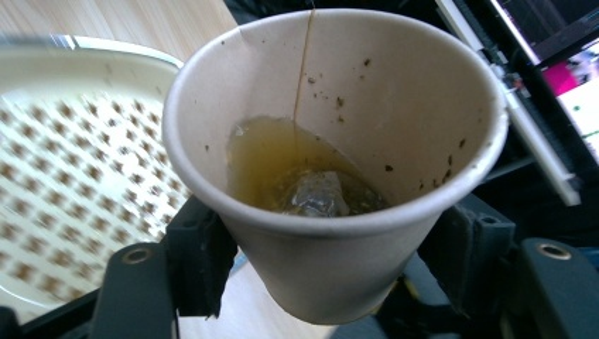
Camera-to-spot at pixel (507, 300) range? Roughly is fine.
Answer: 7 cm.
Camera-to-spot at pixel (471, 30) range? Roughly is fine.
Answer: 136 cm.
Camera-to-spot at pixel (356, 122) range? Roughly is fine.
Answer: 10 cm.
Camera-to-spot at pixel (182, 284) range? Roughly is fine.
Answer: 7 cm.
